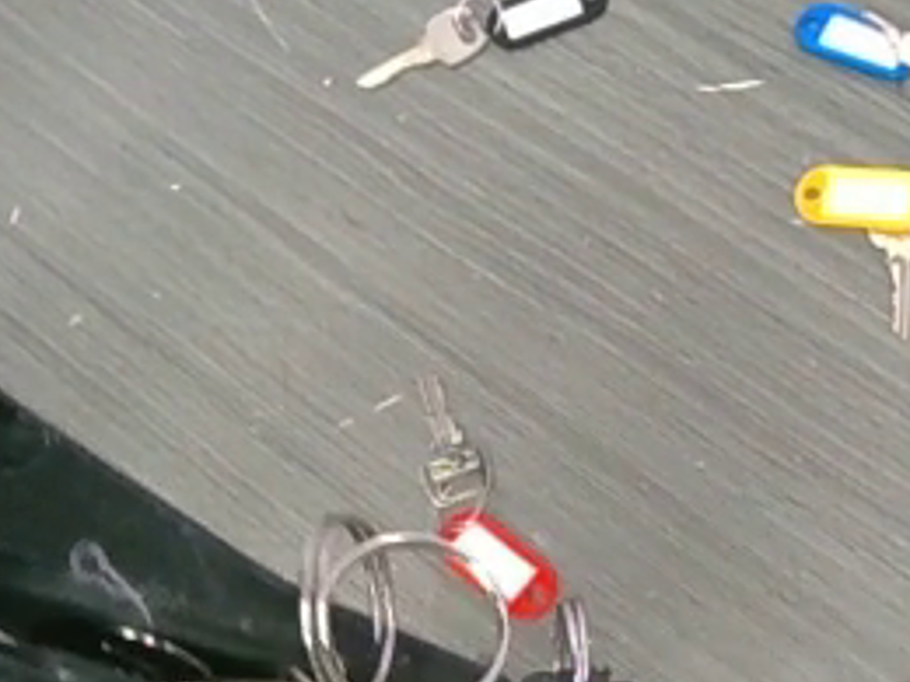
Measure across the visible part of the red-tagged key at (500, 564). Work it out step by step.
Actual size ≈ 5.0 cm
Edge pixels: (444, 519), (553, 607)
Size in the image = √((553 − 444)² + (607 − 519)²) = 140 px
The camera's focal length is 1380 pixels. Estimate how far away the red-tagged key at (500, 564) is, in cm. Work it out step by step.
Distance from the camera = focal length × actual size ÷ size in the image = 1380 × 5.0 ÷ 140 = 49.3 cm
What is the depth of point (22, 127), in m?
0.563
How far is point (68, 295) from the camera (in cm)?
54.1
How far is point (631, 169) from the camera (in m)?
0.513
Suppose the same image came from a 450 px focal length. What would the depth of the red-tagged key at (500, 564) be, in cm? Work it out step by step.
Distance from the camera = focal length × actual size ÷ size in the image = 450 × 5.0 ÷ 140 = 16.1 cm
